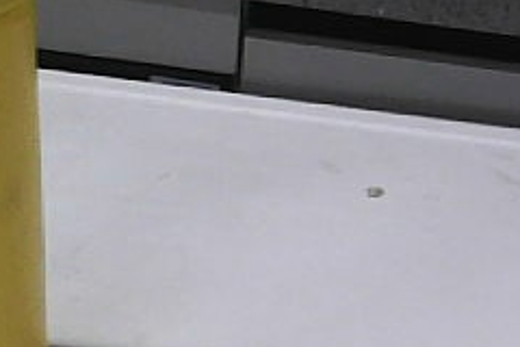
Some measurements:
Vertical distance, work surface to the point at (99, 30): 2.3 centimeters
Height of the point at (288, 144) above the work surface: 0.0 centimeters
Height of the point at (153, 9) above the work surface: 4.0 centimeters
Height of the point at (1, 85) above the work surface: 12.3 centimeters
